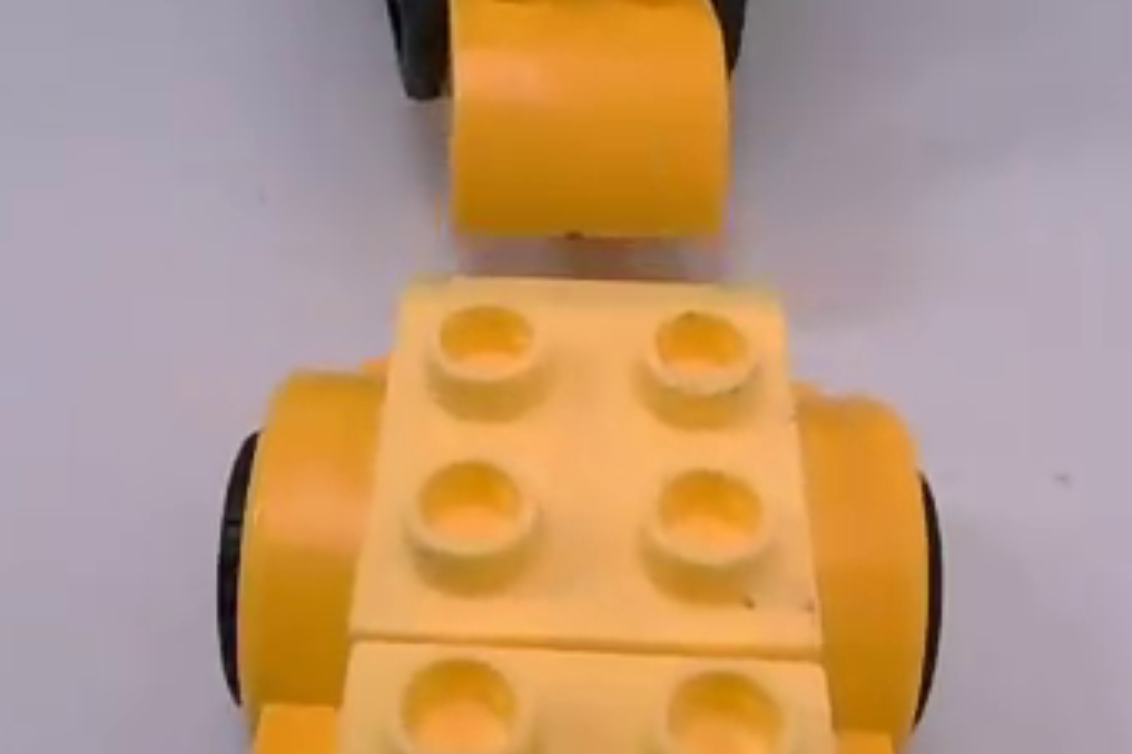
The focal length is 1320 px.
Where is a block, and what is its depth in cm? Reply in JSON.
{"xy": [589, 51], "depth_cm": 14.7}
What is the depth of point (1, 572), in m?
0.140
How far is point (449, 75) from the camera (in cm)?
15.9
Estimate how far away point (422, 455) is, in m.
0.096
